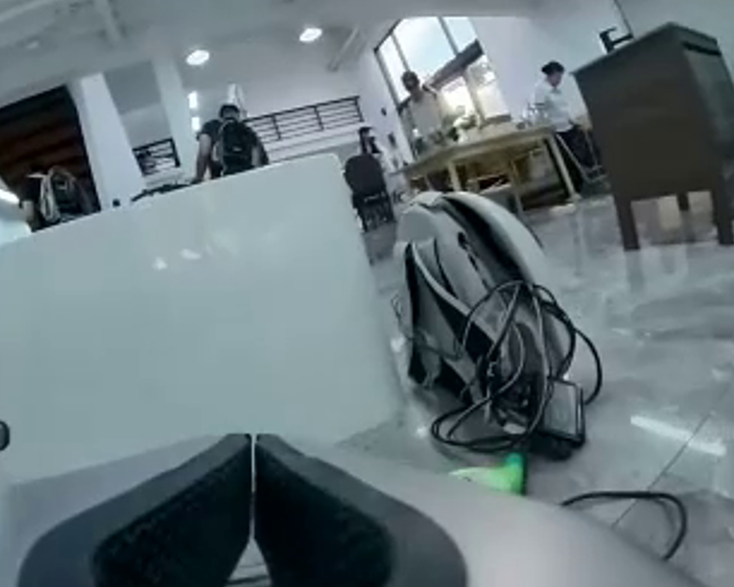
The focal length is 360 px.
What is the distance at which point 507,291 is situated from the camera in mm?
663

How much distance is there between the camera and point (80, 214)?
1889 mm

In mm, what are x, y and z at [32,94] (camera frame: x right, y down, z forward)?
(-3092, -1937, 2180)

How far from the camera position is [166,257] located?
0.57 meters

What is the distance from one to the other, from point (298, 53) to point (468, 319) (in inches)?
186.00

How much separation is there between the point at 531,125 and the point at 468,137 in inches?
24.90

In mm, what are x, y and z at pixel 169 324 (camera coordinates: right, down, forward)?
(-344, 62, 577)

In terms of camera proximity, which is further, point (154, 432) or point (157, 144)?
point (157, 144)

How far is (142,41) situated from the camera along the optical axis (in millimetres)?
2437

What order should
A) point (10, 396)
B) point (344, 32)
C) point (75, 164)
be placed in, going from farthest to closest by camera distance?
point (344, 32) > point (75, 164) > point (10, 396)

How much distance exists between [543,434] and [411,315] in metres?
0.36

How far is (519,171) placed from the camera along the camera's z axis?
3937 mm

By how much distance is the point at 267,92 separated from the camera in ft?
12.89

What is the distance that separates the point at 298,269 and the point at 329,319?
11.8 cm

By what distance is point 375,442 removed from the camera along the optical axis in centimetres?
71.8

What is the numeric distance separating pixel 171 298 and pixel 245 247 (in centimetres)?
16.5

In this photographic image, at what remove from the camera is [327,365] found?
2.374 feet

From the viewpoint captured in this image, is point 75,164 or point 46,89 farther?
point 75,164

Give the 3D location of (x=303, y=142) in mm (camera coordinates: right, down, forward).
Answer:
(-706, -1837, 4156)

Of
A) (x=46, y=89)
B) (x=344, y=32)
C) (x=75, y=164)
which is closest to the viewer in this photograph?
(x=46, y=89)

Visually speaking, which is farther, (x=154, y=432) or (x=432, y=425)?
(x=432, y=425)

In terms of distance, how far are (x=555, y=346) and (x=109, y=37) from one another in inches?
149.20

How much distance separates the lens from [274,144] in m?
4.02
